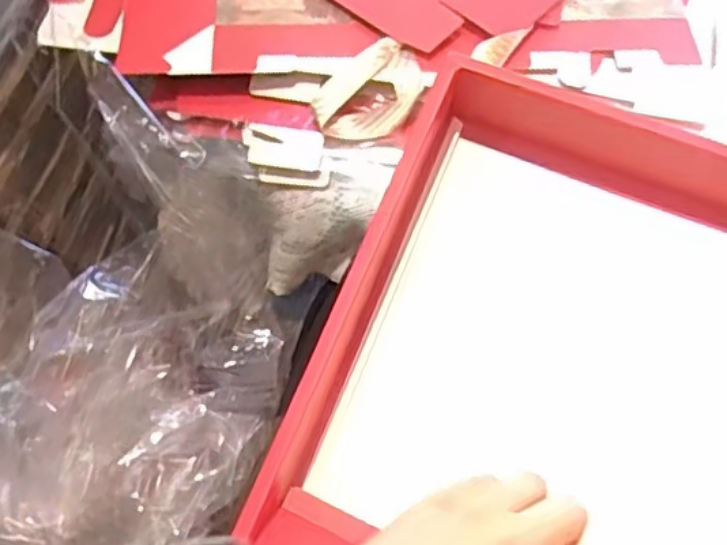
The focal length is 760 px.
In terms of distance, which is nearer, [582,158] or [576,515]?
[576,515]

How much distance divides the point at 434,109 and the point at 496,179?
8.7cm

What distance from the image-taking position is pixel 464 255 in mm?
509

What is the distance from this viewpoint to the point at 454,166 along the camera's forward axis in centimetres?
51.1

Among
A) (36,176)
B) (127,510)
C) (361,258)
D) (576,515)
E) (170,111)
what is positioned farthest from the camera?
(36,176)

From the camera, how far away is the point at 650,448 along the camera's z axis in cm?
49.1

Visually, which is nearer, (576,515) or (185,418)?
(576,515)

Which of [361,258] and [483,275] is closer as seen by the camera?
[361,258]

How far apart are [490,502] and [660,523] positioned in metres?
0.163

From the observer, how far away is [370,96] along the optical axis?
524mm

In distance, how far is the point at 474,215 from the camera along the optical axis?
0.515m

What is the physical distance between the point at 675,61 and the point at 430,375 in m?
0.291

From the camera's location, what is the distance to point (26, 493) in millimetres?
459

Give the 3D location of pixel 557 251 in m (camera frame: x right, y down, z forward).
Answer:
(0.135, -0.015, 0.529)

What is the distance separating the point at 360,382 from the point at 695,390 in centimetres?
22.2

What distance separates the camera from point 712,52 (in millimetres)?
556

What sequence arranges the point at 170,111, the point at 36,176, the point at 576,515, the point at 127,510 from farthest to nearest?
the point at 36,176, the point at 170,111, the point at 127,510, the point at 576,515

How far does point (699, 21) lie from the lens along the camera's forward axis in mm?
564

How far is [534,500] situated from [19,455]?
0.996 feet

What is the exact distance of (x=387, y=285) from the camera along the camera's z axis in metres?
0.487

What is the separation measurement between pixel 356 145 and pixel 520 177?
0.118 metres

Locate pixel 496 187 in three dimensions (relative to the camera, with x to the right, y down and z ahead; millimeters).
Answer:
(92, -59, 524)

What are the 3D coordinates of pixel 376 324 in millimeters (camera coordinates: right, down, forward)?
(8, 33, 483)
